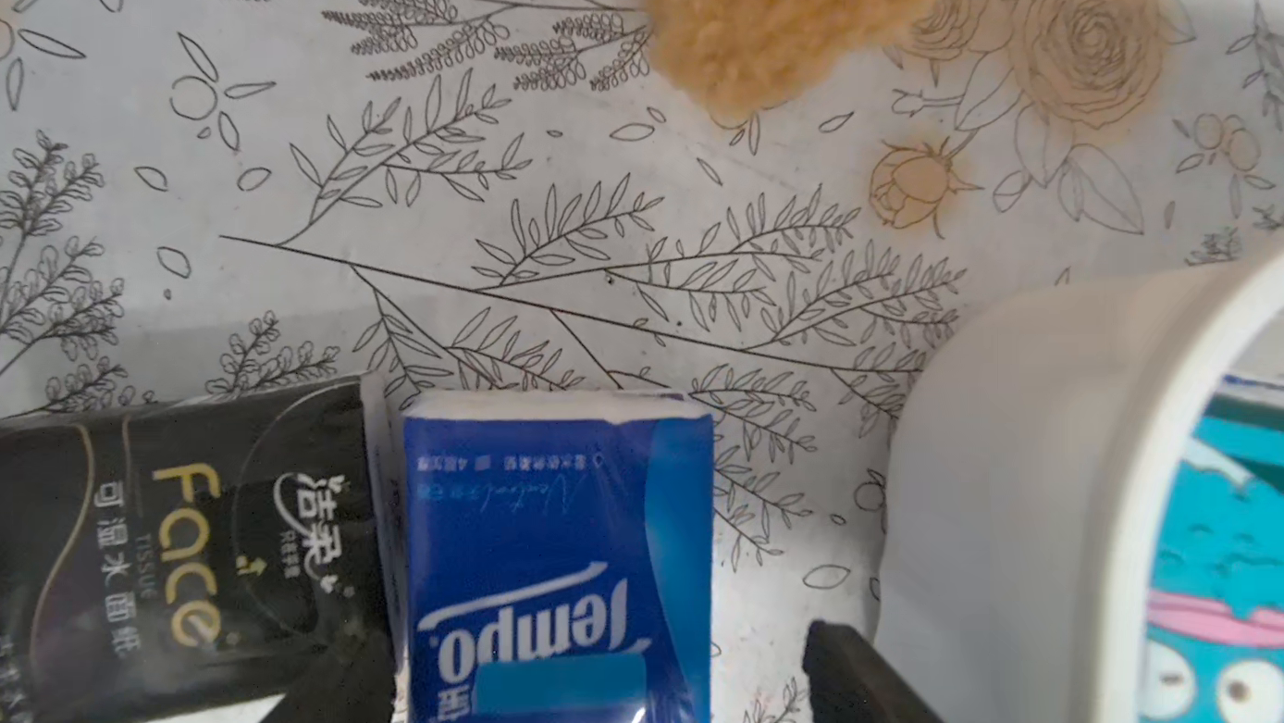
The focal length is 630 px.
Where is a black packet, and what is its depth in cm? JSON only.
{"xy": [159, 570], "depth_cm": 9.6}
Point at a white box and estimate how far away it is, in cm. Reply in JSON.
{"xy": [1032, 415], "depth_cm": 9.1}
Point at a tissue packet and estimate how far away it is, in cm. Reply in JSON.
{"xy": [553, 588], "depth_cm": 9.9}
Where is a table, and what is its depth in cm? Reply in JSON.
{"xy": [457, 175], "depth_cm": 12.7}
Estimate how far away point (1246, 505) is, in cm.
8.1
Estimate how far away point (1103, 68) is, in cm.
14.6
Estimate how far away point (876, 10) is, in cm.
10.5
